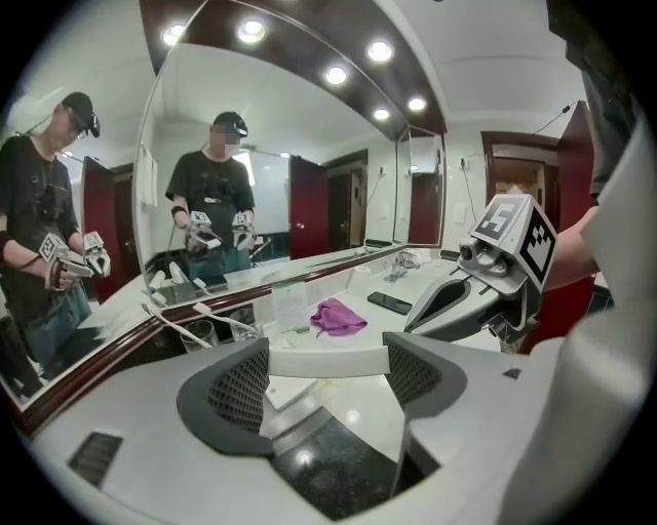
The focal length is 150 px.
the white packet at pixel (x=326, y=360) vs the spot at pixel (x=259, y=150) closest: The white packet at pixel (x=326, y=360).
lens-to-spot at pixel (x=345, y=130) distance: 1.5 metres.
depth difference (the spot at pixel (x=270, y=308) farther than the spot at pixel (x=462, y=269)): 0.3 metres.
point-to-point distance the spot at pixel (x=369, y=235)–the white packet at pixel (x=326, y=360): 1.8 metres.
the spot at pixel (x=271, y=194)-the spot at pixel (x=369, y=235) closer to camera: The spot at pixel (x=369, y=235).
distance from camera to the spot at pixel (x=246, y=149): 1.6 metres.
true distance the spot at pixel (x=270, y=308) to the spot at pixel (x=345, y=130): 2.0 metres.
